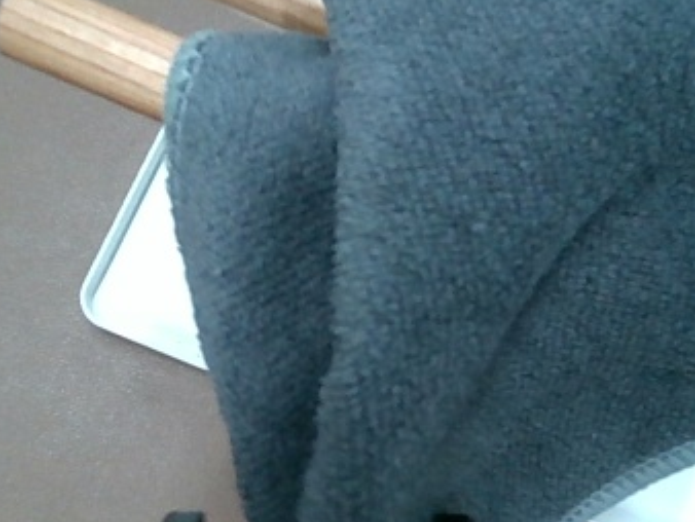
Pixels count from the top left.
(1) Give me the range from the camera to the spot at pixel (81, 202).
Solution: 25.4 centimetres
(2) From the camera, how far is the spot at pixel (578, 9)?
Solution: 11.4 centimetres
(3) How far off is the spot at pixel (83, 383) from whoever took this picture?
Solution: 24.2 centimetres
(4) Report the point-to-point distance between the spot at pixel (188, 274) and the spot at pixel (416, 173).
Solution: 4.1 centimetres
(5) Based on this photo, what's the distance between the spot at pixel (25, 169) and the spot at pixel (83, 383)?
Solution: 7.1 centimetres
